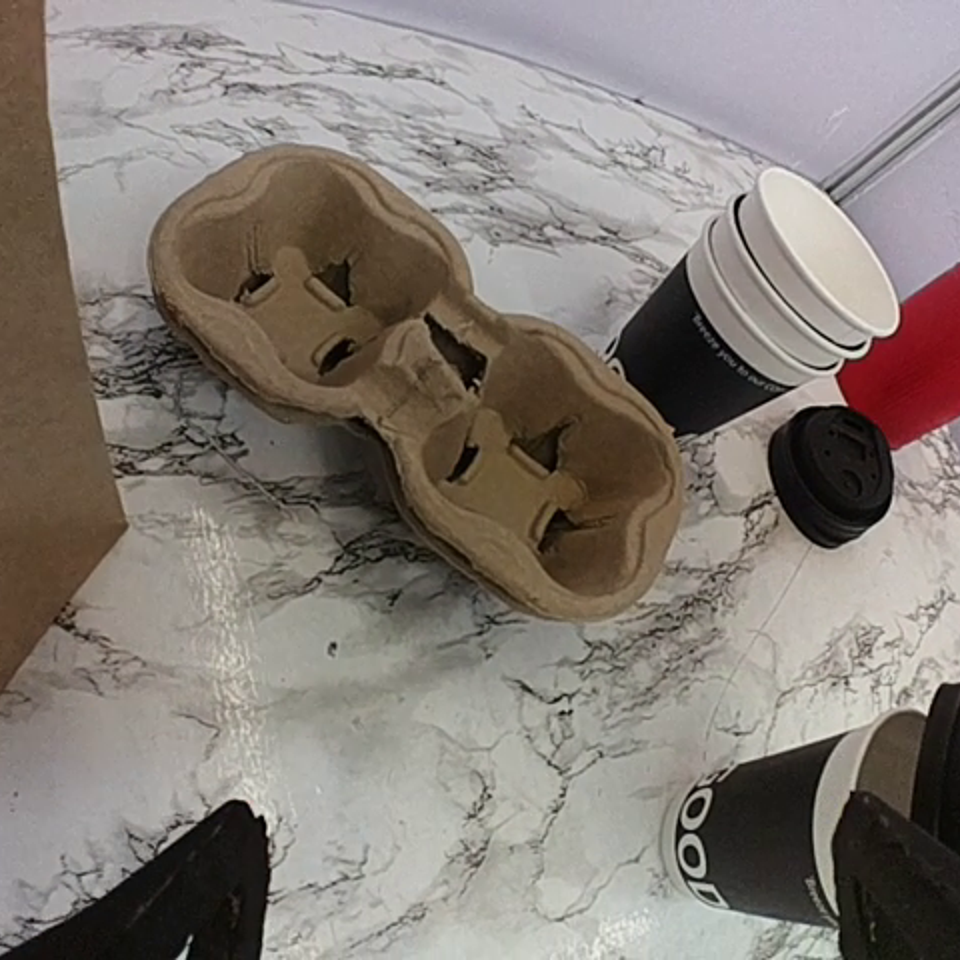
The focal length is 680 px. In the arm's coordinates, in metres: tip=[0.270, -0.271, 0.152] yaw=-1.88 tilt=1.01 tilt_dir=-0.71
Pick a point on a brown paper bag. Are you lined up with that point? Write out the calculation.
Brown paper bag: at (3, 495)
Where the gripper would land if lowered straight down: (323, 814)
Gap right in the image ≈ -0.101 m
Gap up in the image ≈ 0.055 m
Image right, in the arm's axes = (cos(yaw), sin(yaw)) = (cos(-1.88), sin(-1.88)) = (-0.304, -0.953)
Image up, in the arm's axes = (-sin(yaw), cos(yaw)) = (0.953, -0.304)
Move = gap right × image right + gap up × image up = -0.101 × (-0.304, -0.953) + 0.055 × (0.953, -0.304) = (0.083, 0.080) m
Goal = tip + move = (0.270, -0.271) + (0.083, 0.080) = (0.353, -0.191) m
Length of the move = √(0.083² + 0.080²) = 0.115 m
Lined up (within 0.02 m)? 0.115 ≥ 0.02, so no
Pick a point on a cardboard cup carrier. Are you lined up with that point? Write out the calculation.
Cardboard cup carrier: at (311, 281)
Where the gripper would land if lowered straight down: (323, 814)
Gap right in the image ≈ -0.037 m
Gap up in the image ≈ 0.198 m
Image right, in the arm's axes = (cos(yaw), sin(yaw)) = (cos(-1.88), sin(-1.88)) = (-0.304, -0.953)
Image up, in the arm's axes = (-sin(yaw), cos(yaw)) = (0.953, -0.304)
Move = gap right × image right + gap up × image up = -0.037 × (-0.304, -0.953) + 0.198 × (0.953, -0.304) = (0.200, -0.025) m
Goal = tip + move = (0.270, -0.271) + (0.200, -0.025) = (0.470, -0.296) m
Length of the move = √(0.200² + (-0.025)²) = 0.202 m
Lined up (within 0.02 m)? 0.202 ≥ 0.02, so no
